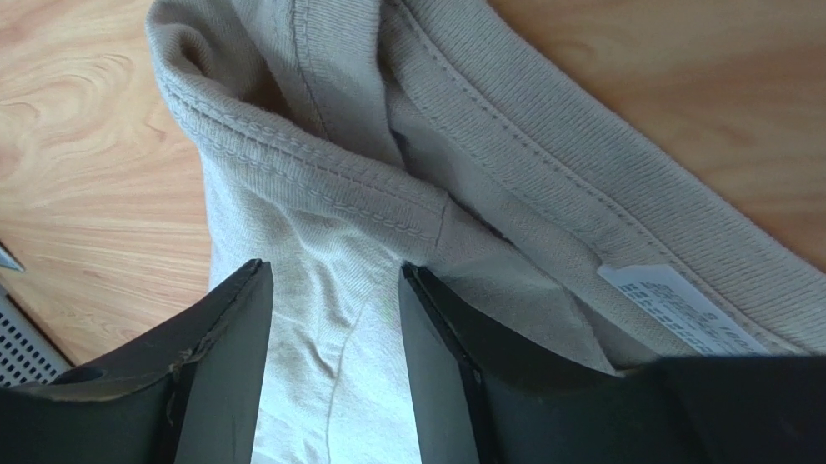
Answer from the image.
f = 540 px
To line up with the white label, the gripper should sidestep right.
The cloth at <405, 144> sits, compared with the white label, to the left in the photo.
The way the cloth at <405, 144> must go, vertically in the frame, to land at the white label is down.
